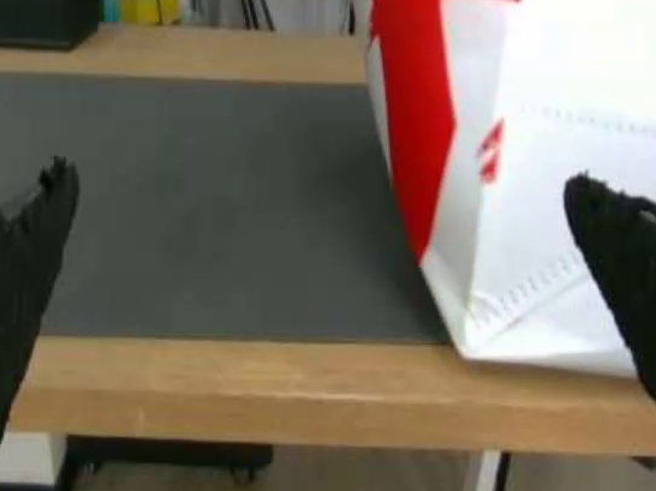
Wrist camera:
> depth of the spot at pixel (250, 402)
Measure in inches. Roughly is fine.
11
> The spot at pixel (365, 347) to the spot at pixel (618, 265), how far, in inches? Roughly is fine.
7
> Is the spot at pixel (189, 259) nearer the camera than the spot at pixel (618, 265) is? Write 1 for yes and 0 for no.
0
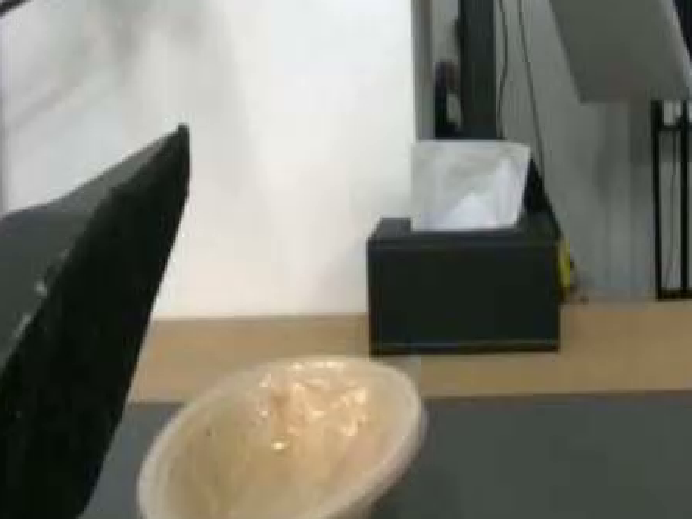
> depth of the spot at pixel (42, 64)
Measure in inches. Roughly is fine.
39
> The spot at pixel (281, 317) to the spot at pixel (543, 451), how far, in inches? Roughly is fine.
18
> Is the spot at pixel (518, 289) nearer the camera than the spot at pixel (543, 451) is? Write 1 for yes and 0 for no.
0
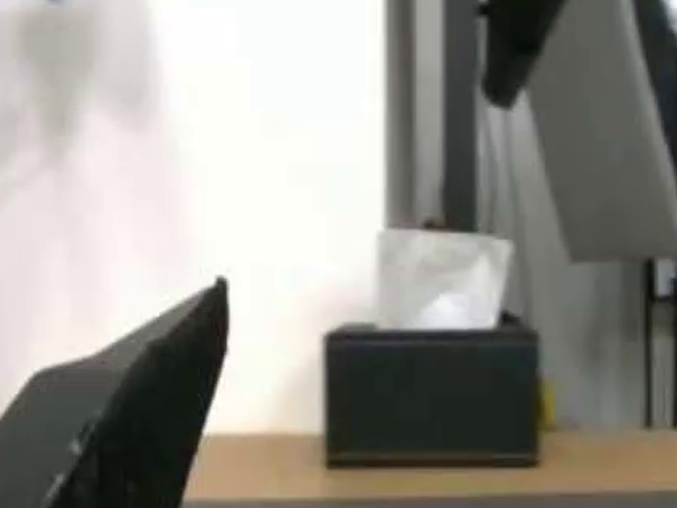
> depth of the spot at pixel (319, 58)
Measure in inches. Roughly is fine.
35
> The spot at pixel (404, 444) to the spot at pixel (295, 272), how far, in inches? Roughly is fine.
9
